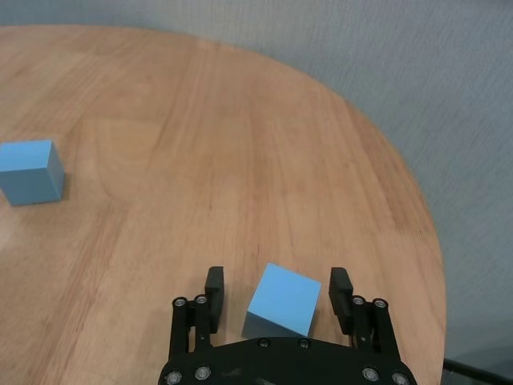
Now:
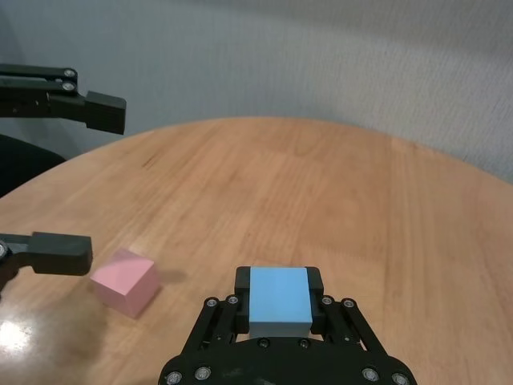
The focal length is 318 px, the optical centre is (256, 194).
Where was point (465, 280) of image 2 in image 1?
[230, 127]
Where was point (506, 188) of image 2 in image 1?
[286, 69]
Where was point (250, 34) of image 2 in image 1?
out of view
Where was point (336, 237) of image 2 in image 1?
[122, 109]
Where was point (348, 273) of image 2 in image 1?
[126, 132]
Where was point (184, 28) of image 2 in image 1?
out of view
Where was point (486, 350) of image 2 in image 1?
[231, 164]
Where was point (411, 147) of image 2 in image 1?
[215, 45]
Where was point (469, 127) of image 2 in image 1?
[256, 21]
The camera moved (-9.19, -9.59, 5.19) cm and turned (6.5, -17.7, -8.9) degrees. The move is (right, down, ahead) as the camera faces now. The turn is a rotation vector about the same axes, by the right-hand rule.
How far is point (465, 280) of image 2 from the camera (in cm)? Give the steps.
Match in image 1: (230, 127)
Lens distortion: small
Without the rotation = (230, 127) rotated by (-6.5, 17.7, 8.9) degrees = (337, 167)
Shift in x = 337 - 465 = -128 px
Pixels from centre = 337 - 256 = 81 px
Depth = (focal length * move right - pixels from centre * move ahead) / shift = (318 * (-9.19) - 81 * 5.19) / (-128) = (-2922.42 - 420.39) / (-128) = -3342.81 / (-128) = 26.1 cm
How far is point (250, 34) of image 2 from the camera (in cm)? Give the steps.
Match in image 1: out of view, so can't triangulate
Depth by eye: about 48.5 cm
